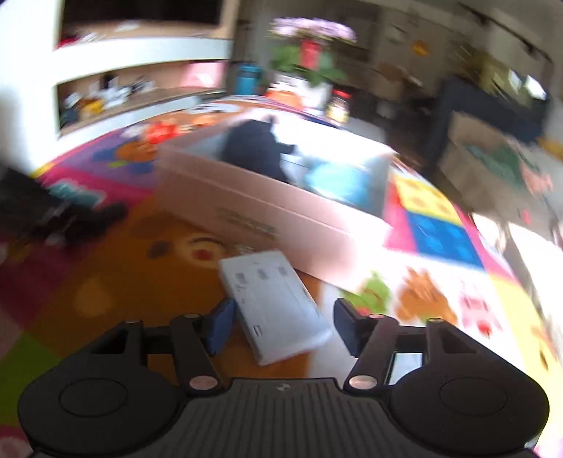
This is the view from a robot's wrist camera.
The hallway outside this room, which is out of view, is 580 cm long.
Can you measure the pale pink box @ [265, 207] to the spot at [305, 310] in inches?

3.3in.

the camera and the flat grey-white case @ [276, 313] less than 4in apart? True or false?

False.

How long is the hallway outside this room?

580 cm

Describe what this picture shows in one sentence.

A black two-fingered gripper is positioned around a small grey-white object on a colourful patterned surface, with an open pale pink box behind it and a blurred room in the background.

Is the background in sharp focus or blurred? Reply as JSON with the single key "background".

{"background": "blurred"}

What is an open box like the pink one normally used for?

It is normally used for holding and storing things.

